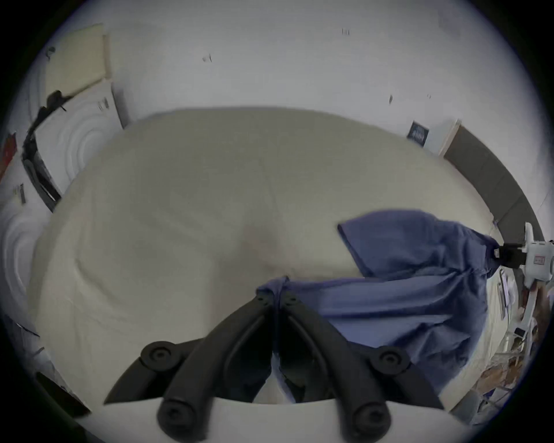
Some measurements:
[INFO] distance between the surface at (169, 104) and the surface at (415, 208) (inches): 47.8
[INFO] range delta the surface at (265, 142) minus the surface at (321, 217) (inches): 7.4
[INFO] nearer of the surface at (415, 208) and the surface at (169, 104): surface at (415, 208)
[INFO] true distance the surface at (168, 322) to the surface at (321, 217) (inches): 11.7
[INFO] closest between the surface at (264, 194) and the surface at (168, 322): surface at (168, 322)
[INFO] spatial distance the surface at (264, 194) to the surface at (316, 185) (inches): 4.8
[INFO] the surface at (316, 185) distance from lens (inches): 13.8
